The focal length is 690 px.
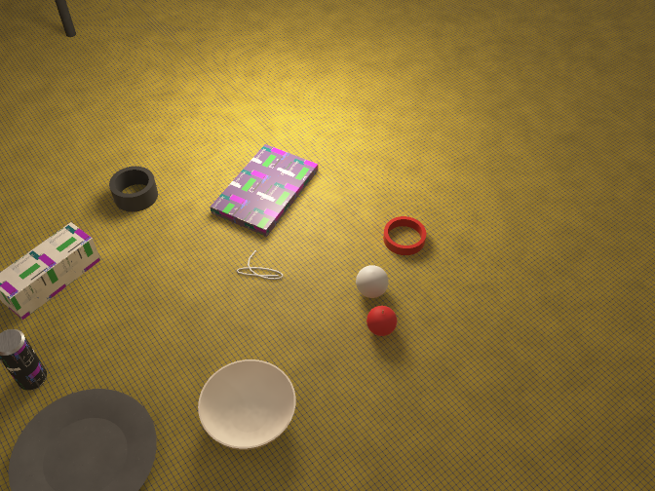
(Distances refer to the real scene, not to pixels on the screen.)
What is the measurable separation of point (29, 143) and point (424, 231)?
992mm

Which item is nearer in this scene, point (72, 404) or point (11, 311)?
point (72, 404)

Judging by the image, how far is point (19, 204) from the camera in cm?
158.5

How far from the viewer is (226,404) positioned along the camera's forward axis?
126.5cm

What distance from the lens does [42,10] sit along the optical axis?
208.7 centimetres

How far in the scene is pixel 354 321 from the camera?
4.549 ft

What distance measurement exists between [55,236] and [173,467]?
54.9 cm

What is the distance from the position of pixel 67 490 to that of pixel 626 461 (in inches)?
37.91

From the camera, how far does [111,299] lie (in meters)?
1.42

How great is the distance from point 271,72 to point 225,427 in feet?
3.42

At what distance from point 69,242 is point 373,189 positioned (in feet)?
2.23

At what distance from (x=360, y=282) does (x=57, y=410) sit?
611 mm

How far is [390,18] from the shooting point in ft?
6.82

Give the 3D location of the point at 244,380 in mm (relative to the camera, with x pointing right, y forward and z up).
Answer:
(-154, 1283, -250)

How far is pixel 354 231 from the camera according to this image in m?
1.54

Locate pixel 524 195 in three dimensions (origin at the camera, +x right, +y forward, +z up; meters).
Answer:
(0.465, 1.613, 0.118)

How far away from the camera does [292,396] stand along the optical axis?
1.23 meters

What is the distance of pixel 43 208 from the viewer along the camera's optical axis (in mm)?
1576

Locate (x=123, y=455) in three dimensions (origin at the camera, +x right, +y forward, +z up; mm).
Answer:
(-354, 1205, -365)
